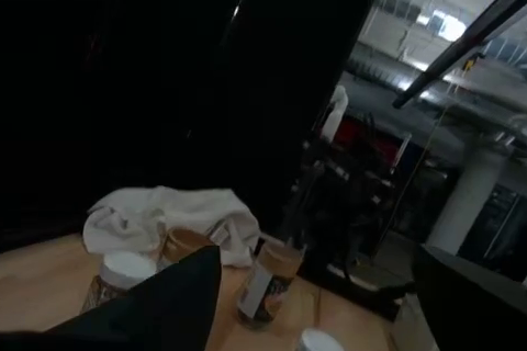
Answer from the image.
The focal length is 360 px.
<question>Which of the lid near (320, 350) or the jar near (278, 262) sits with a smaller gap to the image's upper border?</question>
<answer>the jar</answer>
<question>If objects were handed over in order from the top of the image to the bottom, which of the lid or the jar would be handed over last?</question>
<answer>the lid</answer>
